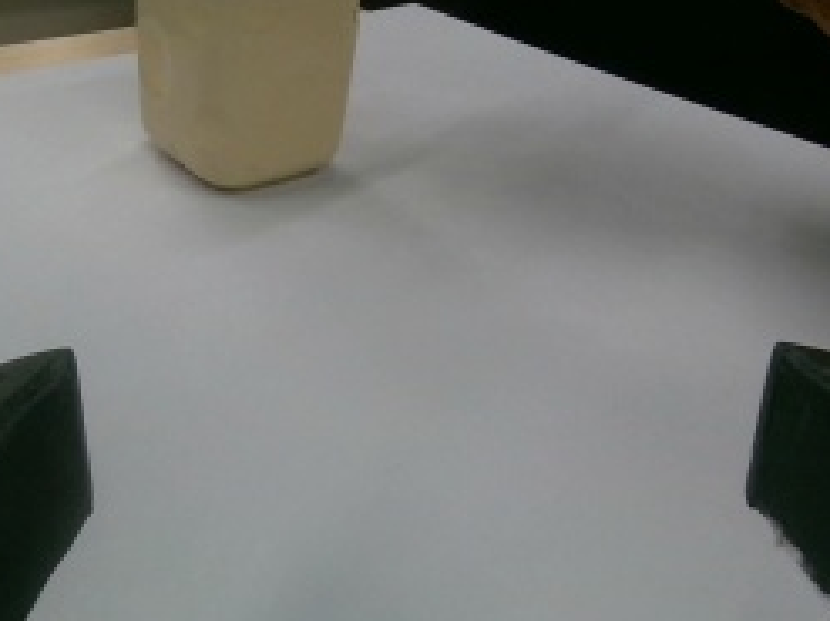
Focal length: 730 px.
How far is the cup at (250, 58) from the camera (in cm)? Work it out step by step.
True size ≈ 9.7 cm
Opposite edges: (139, 58), (351, 58)
Apparent size = 351 − 139 = 212 px
Distance = focal length × true size ÷ apparent size = 730 × 9.7 ÷ 212 = 33.4 cm
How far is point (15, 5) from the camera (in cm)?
146.3
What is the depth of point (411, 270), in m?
0.317
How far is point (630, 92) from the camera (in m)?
0.557
